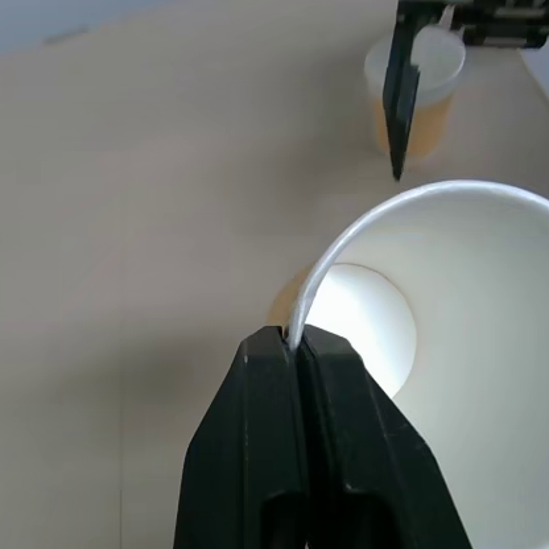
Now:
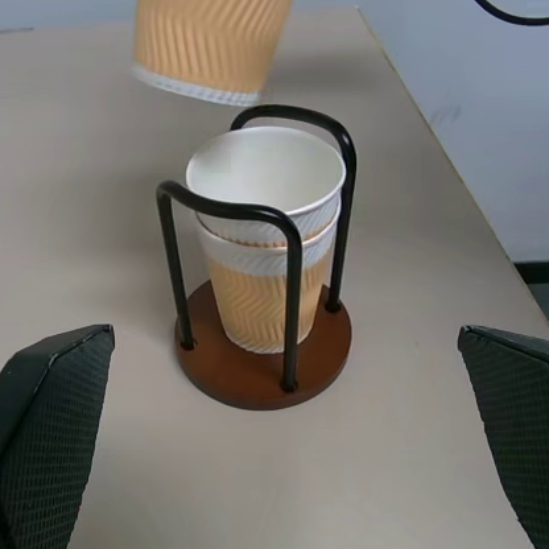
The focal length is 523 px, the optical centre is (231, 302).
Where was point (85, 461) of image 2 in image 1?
on the gripper
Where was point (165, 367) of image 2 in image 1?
hidden
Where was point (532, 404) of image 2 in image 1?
on the gripper
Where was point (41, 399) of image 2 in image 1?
on the gripper
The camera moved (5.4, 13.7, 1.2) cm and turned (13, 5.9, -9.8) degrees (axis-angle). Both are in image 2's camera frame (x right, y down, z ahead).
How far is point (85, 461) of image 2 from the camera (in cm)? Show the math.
Same point in image 1: it moves with the camera, so can't triangulate
Estimated depth ≈ 8.8 cm
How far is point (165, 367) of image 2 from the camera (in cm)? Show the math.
Same point in image 1: hidden, so can't triangulate
Estimated depth ≈ 30.0 cm
